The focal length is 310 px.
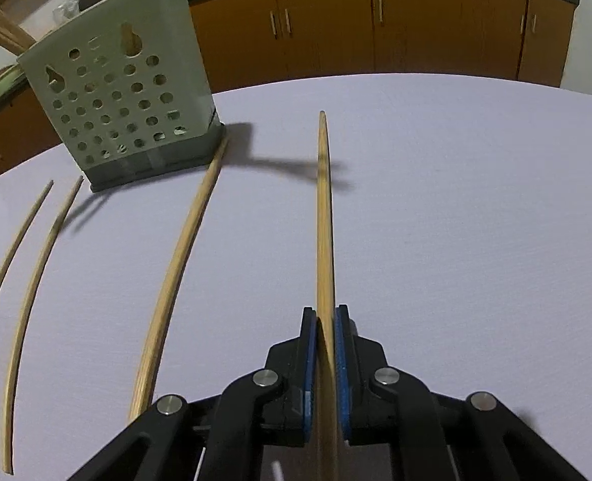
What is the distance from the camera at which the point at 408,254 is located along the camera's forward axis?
15.2 centimetres

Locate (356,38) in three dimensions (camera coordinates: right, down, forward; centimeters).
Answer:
(24.1, -86.8, 111.8)

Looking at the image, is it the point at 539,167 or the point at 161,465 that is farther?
the point at 539,167

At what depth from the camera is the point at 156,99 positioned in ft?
0.62

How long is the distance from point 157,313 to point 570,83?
211.9 centimetres

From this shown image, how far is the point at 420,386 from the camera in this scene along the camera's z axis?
70 millimetres

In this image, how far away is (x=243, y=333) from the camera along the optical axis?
0.14m

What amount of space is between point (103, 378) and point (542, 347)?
219 mm

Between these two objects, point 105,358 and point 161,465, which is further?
point 105,358

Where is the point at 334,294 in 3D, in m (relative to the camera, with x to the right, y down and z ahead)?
(0.018, 0.025, 0.145)

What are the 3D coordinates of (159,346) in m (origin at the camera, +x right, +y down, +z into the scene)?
(-0.069, 0.052, 0.138)

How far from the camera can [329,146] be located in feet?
0.73

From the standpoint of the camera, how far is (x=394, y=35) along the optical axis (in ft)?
3.61

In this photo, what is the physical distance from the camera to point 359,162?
20.6cm

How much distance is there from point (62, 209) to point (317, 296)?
256mm

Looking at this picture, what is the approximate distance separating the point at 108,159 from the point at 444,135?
0.906ft

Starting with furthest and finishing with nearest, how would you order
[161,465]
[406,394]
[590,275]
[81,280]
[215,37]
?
[215,37] → [81,280] → [590,275] → [406,394] → [161,465]

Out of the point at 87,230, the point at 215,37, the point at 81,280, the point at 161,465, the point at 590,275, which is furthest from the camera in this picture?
the point at 215,37

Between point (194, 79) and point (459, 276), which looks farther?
point (194, 79)

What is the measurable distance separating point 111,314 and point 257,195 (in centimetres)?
11.8

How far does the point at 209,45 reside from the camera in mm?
1105

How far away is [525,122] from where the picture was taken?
8.77 inches

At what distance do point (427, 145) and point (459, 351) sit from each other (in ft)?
0.51
